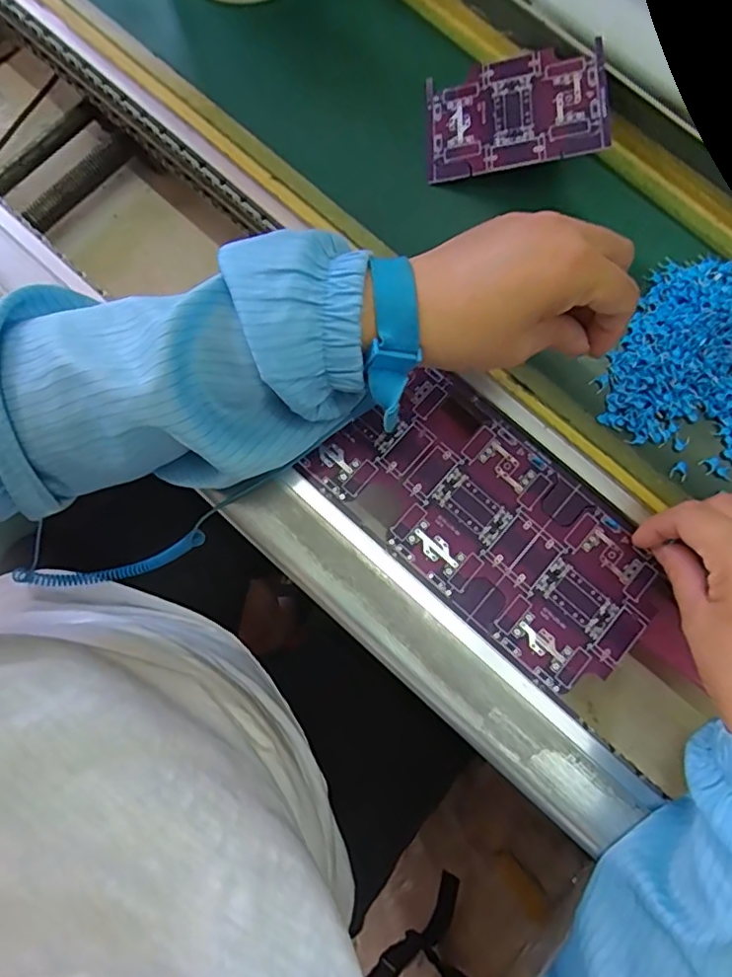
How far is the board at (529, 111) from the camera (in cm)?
37.7
